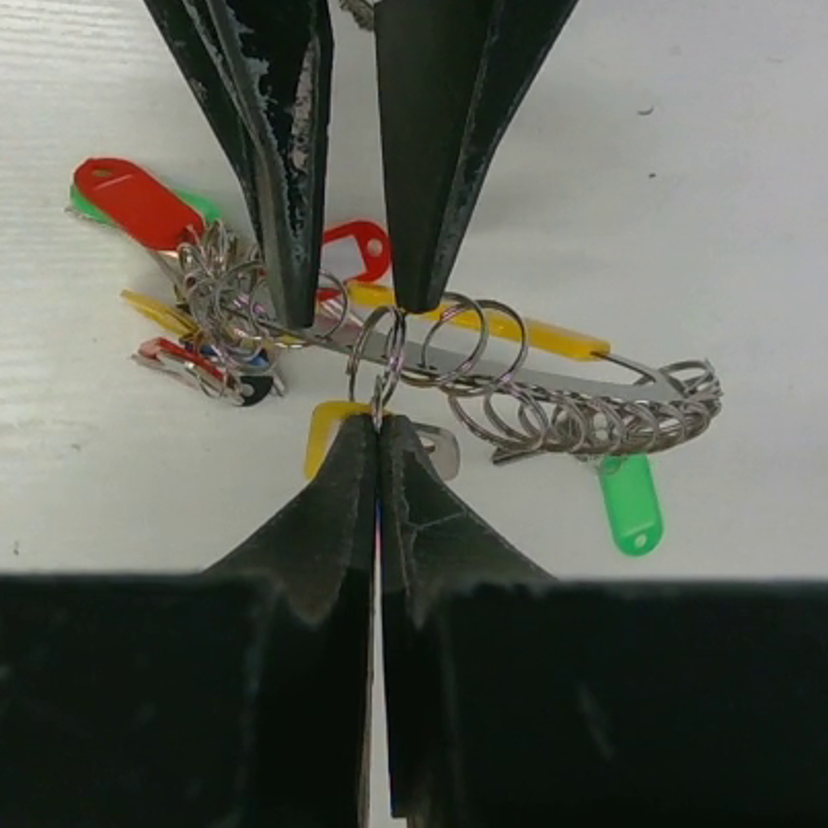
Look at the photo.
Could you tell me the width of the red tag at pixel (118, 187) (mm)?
I'd put it at 18 millimetres.
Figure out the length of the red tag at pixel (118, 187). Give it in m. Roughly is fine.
Approximately 0.04 metres.
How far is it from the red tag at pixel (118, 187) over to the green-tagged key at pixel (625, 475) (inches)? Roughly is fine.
Around 8 inches.
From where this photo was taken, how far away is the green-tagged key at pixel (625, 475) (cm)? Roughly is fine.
Approximately 32 centimetres.
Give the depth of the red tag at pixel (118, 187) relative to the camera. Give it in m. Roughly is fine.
Estimated at 0.25 metres.
